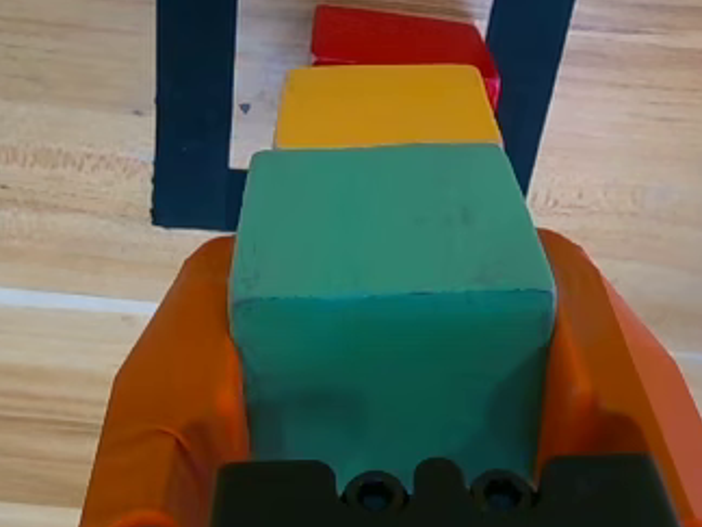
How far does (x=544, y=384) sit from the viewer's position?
0.383 ft

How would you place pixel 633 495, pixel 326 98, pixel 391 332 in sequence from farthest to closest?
pixel 326 98, pixel 391 332, pixel 633 495

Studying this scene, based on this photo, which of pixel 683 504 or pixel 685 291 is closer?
pixel 683 504

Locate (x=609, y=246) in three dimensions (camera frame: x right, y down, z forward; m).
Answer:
(0.073, -0.005, 0.244)

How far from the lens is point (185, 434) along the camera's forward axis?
9.9 centimetres

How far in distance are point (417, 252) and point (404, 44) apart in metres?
0.097

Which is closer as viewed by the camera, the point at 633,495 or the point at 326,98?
the point at 633,495

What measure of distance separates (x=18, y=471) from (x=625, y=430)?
0.245 metres

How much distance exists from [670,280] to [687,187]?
30 mm

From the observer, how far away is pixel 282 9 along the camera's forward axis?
20.6 cm

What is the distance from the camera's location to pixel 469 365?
0.115 m

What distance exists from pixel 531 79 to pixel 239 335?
0.134 metres

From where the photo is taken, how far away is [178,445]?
9.7 cm

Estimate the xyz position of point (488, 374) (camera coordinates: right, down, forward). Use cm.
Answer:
(1.8, 1.5, 11.6)

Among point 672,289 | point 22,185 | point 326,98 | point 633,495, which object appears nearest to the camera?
point 633,495

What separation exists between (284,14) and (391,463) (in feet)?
0.407

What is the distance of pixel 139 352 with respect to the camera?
111 mm

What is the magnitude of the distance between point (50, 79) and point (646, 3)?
151mm

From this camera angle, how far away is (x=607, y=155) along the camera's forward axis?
0.750ft

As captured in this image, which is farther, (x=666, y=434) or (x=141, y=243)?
(x=141, y=243)

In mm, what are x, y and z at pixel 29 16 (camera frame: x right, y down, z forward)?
(-80, -62, 206)

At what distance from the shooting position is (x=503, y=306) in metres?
0.110

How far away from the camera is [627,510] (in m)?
0.077
